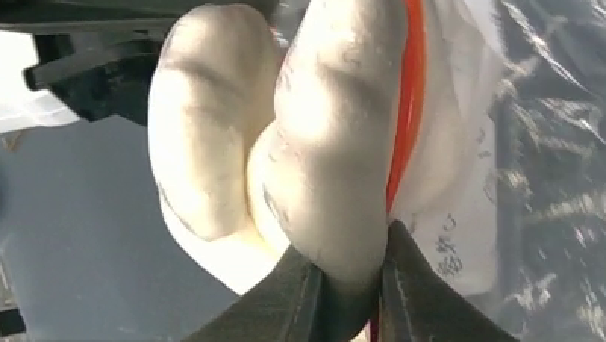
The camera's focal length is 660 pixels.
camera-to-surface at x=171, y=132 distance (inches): 6
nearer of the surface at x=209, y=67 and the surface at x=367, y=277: surface at x=367, y=277
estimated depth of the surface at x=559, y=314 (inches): 13
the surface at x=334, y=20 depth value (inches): 4
